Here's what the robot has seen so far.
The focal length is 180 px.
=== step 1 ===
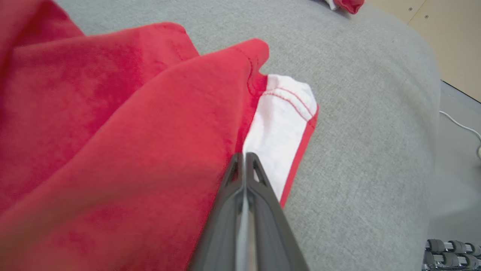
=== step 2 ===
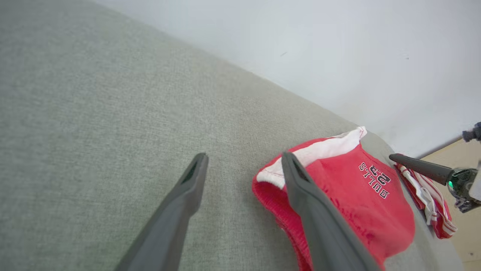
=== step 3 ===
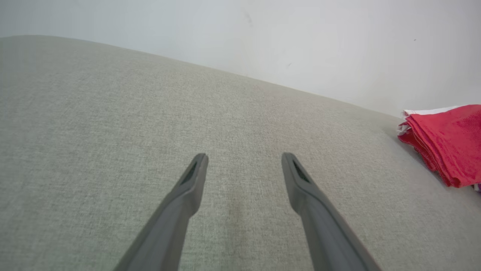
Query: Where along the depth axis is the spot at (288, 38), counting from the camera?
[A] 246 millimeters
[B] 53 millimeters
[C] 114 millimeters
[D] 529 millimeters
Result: [D]
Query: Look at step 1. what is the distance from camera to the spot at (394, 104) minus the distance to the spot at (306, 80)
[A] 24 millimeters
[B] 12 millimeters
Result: [A]
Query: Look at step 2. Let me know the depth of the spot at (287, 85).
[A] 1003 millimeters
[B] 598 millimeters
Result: [B]
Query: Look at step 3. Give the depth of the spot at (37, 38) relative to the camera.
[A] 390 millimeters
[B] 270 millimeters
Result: [B]
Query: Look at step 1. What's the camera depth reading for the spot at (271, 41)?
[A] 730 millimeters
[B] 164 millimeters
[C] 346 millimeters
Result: [B]
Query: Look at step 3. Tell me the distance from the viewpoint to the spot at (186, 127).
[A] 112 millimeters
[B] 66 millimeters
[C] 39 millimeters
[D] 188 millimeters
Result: [D]
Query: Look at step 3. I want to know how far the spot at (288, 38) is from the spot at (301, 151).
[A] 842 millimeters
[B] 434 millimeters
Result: [B]
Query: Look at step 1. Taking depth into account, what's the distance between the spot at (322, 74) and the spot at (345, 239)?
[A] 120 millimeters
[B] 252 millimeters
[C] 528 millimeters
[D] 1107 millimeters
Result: [A]
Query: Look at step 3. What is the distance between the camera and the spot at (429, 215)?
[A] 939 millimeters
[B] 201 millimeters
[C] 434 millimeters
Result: [B]
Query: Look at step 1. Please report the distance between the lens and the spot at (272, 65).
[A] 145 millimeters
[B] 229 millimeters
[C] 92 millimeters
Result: [A]
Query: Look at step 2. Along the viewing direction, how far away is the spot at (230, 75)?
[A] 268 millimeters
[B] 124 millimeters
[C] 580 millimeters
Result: [A]
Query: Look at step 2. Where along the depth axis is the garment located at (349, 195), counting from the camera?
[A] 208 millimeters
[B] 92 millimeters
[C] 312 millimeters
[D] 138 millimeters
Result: [A]
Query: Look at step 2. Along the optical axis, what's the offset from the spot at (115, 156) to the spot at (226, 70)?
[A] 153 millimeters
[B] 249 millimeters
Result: [A]
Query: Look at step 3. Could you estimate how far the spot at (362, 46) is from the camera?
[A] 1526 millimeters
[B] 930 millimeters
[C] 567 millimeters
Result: [C]
